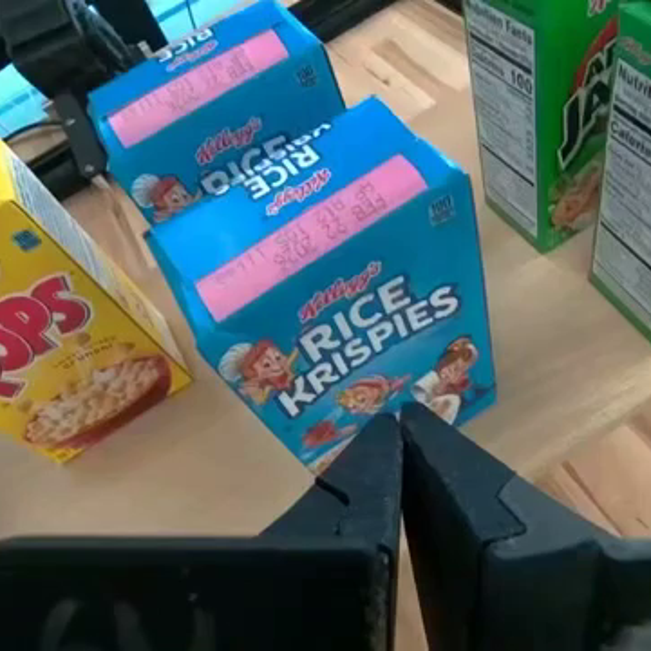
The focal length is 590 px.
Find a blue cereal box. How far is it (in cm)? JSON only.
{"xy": [324, 270], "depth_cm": 12.9}
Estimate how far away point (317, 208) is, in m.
0.129
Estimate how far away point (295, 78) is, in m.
0.173
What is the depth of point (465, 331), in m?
0.175
